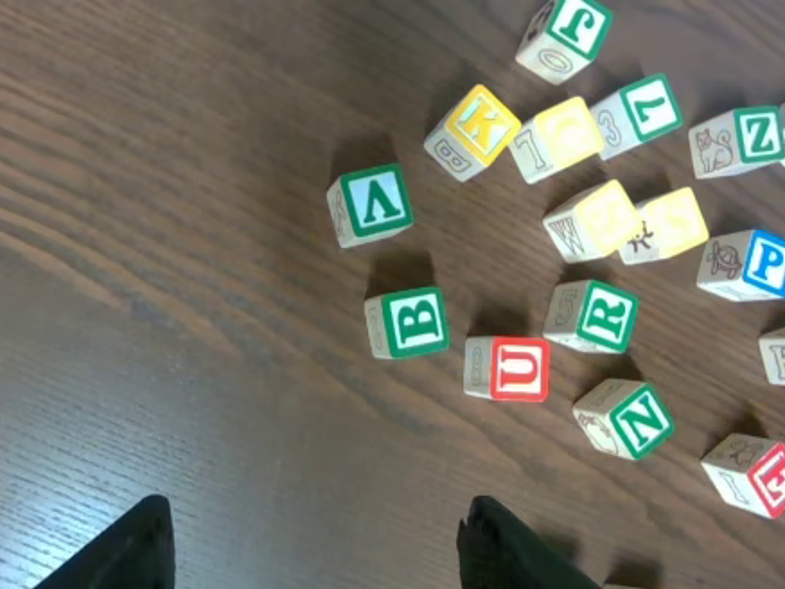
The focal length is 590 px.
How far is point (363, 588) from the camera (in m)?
0.294
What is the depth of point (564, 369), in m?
0.317
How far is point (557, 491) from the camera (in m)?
0.314
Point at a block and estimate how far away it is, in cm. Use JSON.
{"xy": [749, 257], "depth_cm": 30.5}
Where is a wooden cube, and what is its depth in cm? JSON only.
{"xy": [749, 465], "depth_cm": 30.4}
